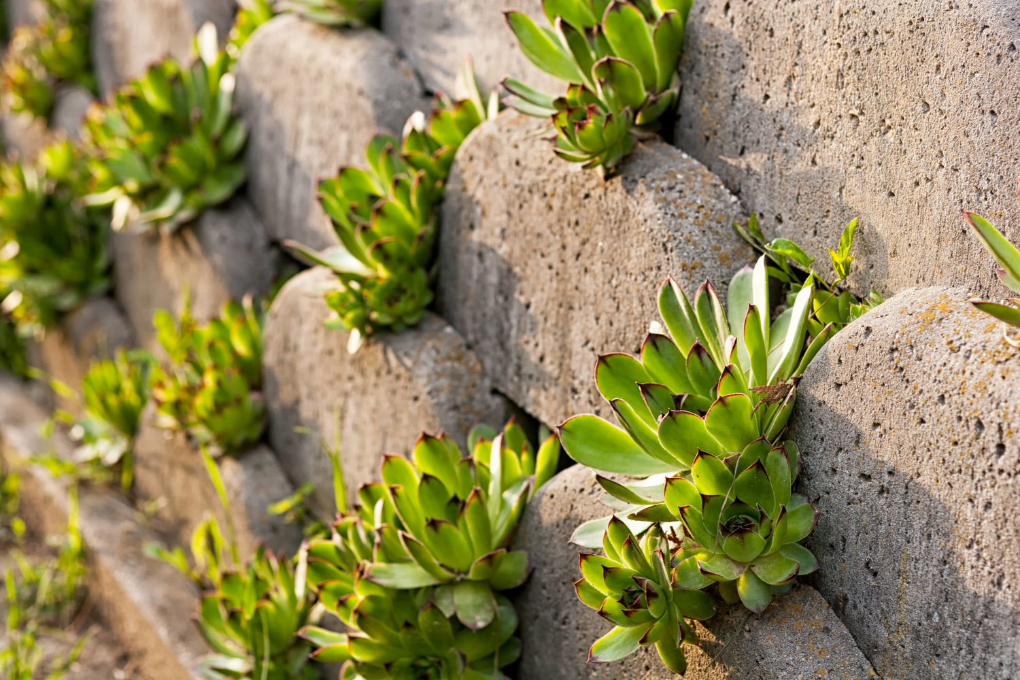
- What is the distance between the camera and the houseleek rosette at (392, 218)? Use centimetres. Tell me briefly.
- About 108.3 cm.
- What is the distance between the camera and the green succulent rosette at (168, 145)? Use centimetres. Tell me briefly.
- About 138.4 cm.
- What is the distance between the camera and the porous concrete block at (572, 256)? Use centimetres. Tell me briefly.
- About 96.7 cm.
- What is the distance between the camera and the cluster of succulents at (701, 457)? Use centimetres. Tell me briefly.
- About 78.2 cm.
